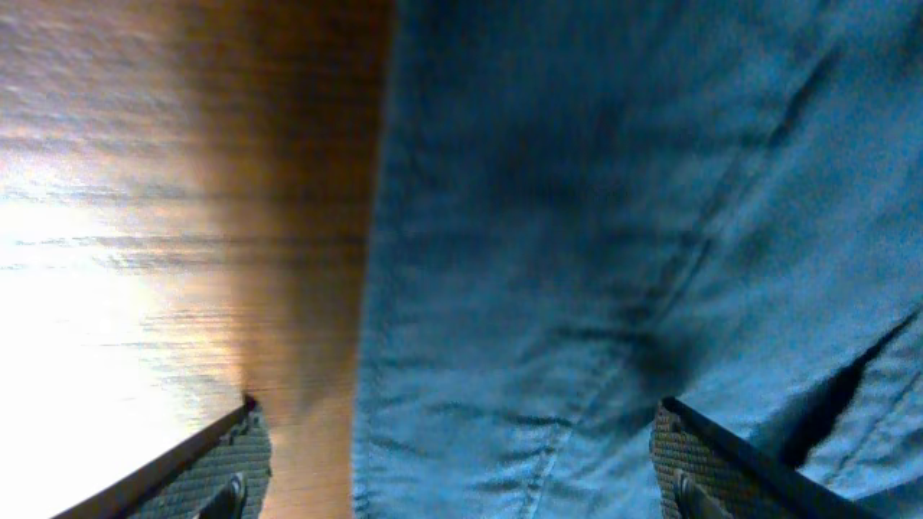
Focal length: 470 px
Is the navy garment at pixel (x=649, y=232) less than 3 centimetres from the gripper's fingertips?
nope
